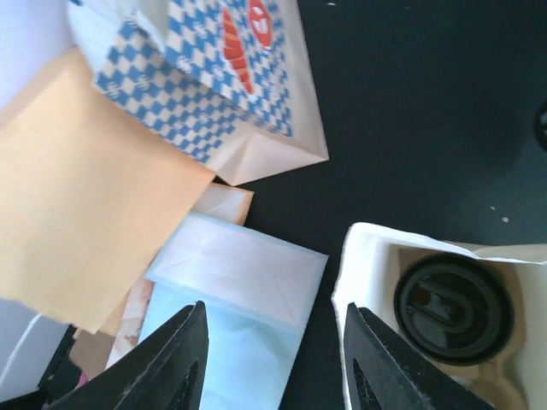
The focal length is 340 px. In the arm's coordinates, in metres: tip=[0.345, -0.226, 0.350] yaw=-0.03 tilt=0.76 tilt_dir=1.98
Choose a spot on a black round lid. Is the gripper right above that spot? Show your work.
Black round lid: pixel (453, 303)
Going straight down, the gripper lands at: (385, 293)
Error right in the image ≈ 0.063 m
Error up in the image ≈ -0.004 m
Image right, in the arm's axes = (cos(yaw), sin(yaw)) = (cos(-0.03), sin(-0.03)) = (1.000, -0.030)
Image up, in the arm's axes = (-sin(yaw), cos(yaw)) = (0.030, 1.000)
Move = error right × image right + error up × image up = 0.063 × (1.000, -0.030) + (-0.004) × (0.030, 1.000) = (0.063, -0.006) m
Goal = tip + move = (0.345, -0.226) + (0.063, -0.006) = (0.408, -0.232) m
Distance to move = √(0.063² + (-0.006)²) = 0.063 m
Lined up (within 0.02 m)? 0.063 ≥ 0.02, so no
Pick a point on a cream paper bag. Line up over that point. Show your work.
Cream paper bag: pixel (96, 191)
Going straight down, the gripper lands at: (385, 293)
Error right in the image ≈ -0.279 m
Error up in the image ≈ 0.107 m
Image right, in the arm's axes = (cos(yaw), sin(yaw)) = (cos(-0.03), sin(-0.03)) = (1.000, -0.030)
Image up, in the arm's axes = (-sin(yaw), cos(yaw)) = (0.030, 1.000)
Move = error right × image right + error up × image up = -0.279 × (1.000, -0.030) + 0.107 × (0.030, 1.000) = (-0.276, 0.115) m
Goal = tip + move = (0.345, -0.226) + (-0.276, 0.115) = (0.069, -0.111) m
Distance to move = √((-0.276)² + 0.115²) = 0.299 m
Lined up already (within 0.02 m)? 0.299 ≥ 0.02, so no
